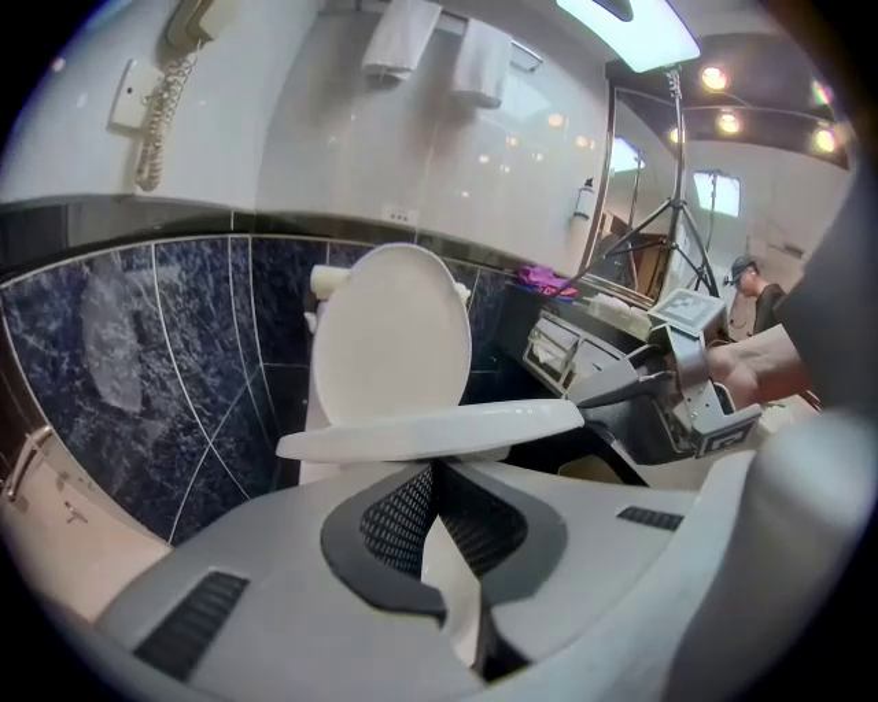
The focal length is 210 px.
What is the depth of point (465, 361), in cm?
50.2
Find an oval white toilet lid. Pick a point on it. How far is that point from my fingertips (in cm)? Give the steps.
Where the fingertips would meet: at (448, 443), depth: about 11.0 cm
Oval white toilet lid: at (391, 342), depth: about 44.5 cm
Forward = object depth - fingertip depth = 44.5 - 11.0 = 33.5 cm
Right of the fingertips: about -10.2 cm
Down from the fingertips: about -6.6 cm
Distance = sqrt(forward^2 + right^2 + down^2) = sqrt(33.5^2 + (-10.2)^2 + (-6.6)^2) = 35.6 cm
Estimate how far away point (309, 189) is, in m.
0.416
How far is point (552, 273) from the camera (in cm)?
68.8
